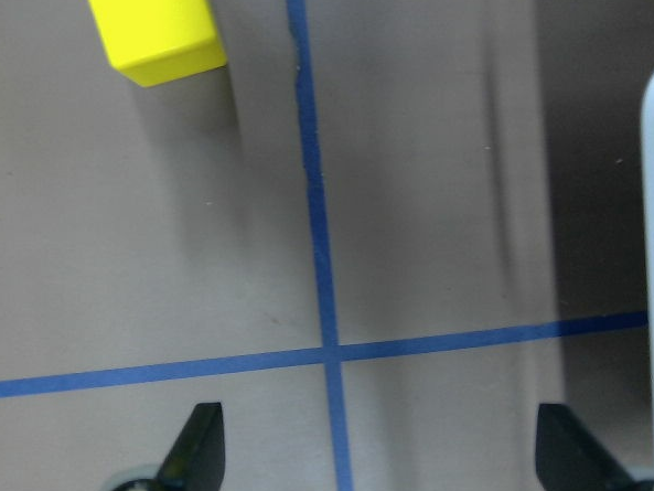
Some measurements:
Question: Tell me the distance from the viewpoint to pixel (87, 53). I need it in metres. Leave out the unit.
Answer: 0.282

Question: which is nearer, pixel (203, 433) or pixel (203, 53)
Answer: pixel (203, 433)

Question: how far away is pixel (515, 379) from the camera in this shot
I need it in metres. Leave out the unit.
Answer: 0.325

